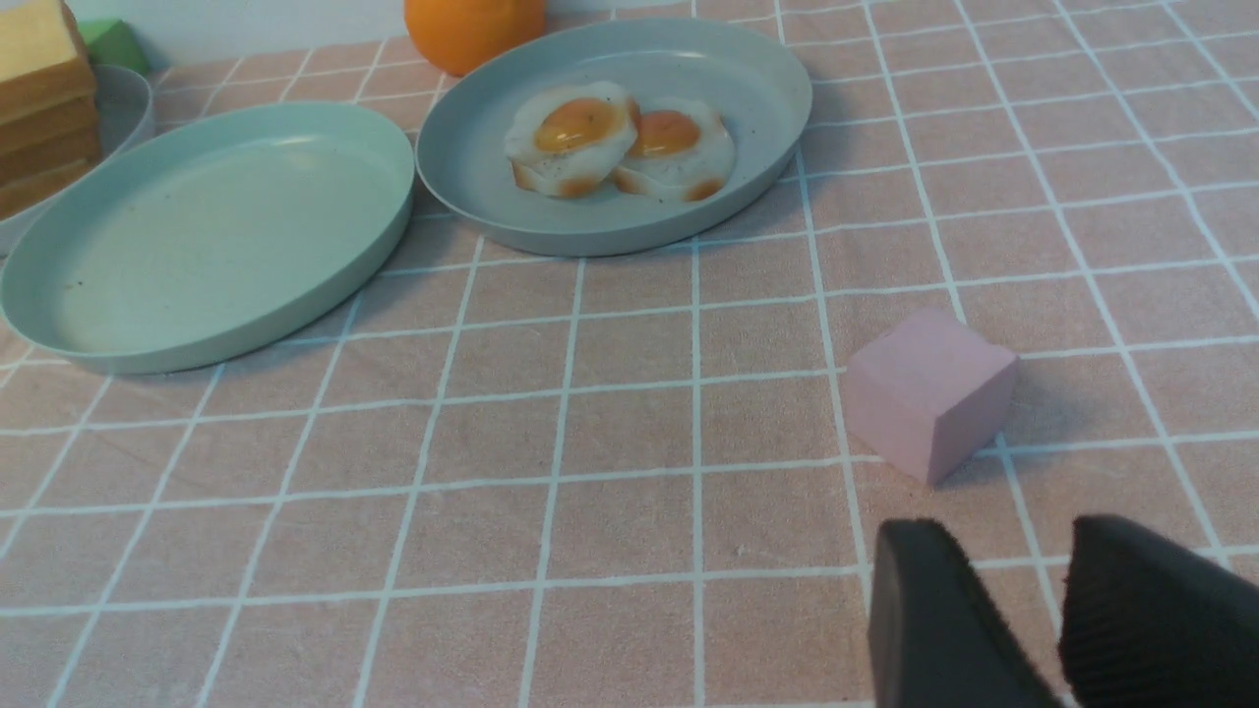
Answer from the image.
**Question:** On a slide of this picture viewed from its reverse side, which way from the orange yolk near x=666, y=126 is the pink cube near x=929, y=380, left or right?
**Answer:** left

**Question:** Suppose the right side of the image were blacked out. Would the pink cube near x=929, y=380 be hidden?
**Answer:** yes

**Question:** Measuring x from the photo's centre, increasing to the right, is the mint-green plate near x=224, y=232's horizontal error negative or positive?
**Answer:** negative

